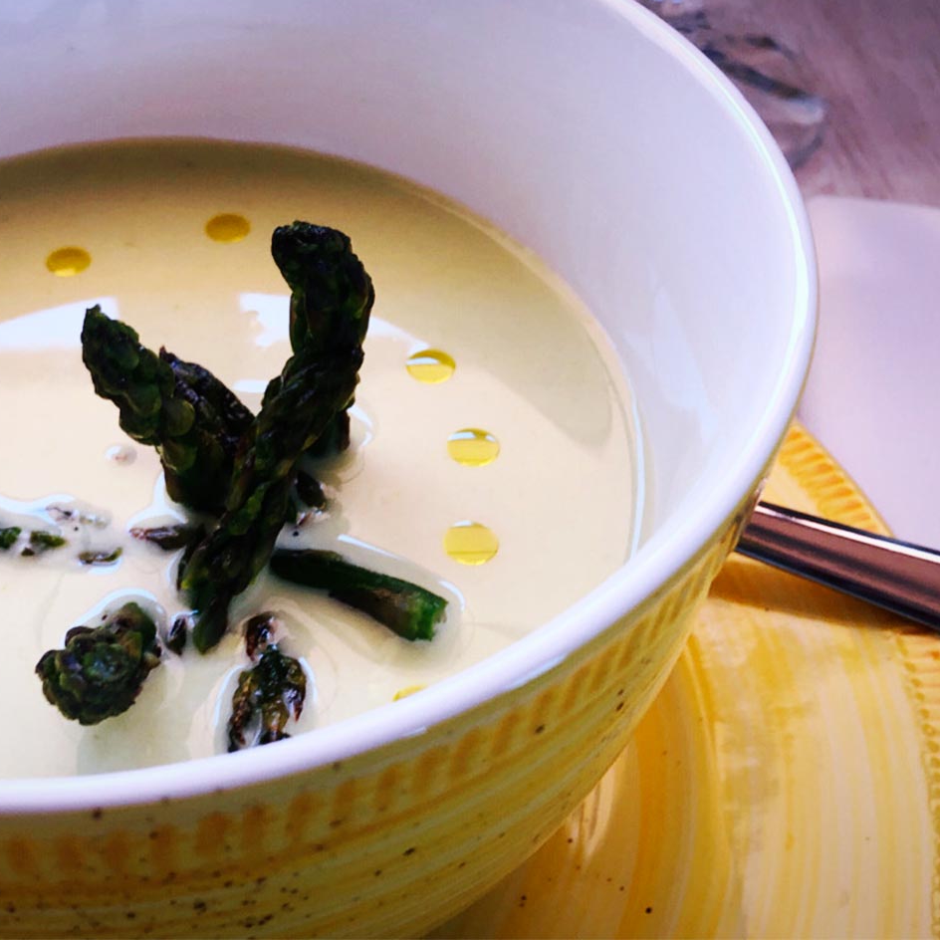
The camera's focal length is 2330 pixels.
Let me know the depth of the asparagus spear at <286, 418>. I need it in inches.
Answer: It's 11.2 inches away.
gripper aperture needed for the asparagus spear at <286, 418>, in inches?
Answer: Somewhere near 0.4 inches.
